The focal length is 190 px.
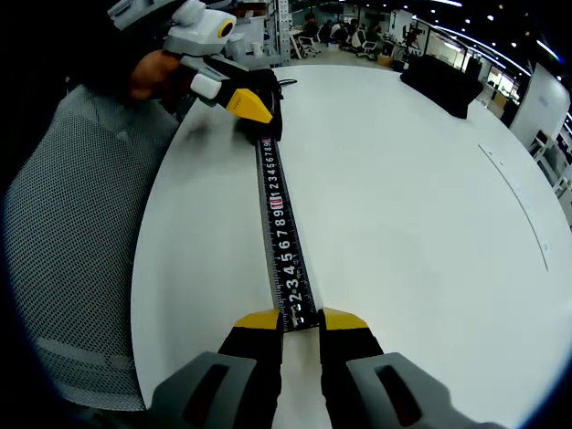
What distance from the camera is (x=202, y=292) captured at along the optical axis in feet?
0.446

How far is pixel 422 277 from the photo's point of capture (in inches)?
4.96

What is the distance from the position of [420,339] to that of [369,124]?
0.276 metres

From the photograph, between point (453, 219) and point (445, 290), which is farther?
point (453, 219)

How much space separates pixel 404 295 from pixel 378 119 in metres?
0.263

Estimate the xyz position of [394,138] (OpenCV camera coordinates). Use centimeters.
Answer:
(15.2, -11.0, 22.9)

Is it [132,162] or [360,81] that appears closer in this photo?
[132,162]

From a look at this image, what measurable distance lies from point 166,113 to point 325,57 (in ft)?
13.814

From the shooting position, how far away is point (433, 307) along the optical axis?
110 millimetres

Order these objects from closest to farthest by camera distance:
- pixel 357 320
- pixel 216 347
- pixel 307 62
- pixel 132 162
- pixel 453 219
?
pixel 357 320, pixel 216 347, pixel 453 219, pixel 132 162, pixel 307 62

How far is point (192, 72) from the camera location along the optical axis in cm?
15.0

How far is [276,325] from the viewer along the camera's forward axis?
0.085 metres

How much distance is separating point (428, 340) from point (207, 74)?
316 millimetres

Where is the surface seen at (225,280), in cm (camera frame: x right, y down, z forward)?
(-4.8, 5.2, 14.1)

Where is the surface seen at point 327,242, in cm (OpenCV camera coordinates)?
(3.3, 2.2, 15.3)

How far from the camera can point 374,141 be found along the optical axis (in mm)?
223

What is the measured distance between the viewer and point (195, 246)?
0.159 m

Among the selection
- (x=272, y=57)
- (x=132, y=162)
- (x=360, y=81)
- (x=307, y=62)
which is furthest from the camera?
(x=307, y=62)

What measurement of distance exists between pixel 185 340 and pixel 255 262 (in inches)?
3.52

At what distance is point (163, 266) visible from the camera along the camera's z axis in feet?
0.490

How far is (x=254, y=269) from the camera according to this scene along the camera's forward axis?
5.69 inches

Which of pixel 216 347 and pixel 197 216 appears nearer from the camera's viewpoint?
pixel 216 347

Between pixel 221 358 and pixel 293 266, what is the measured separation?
0.084 meters
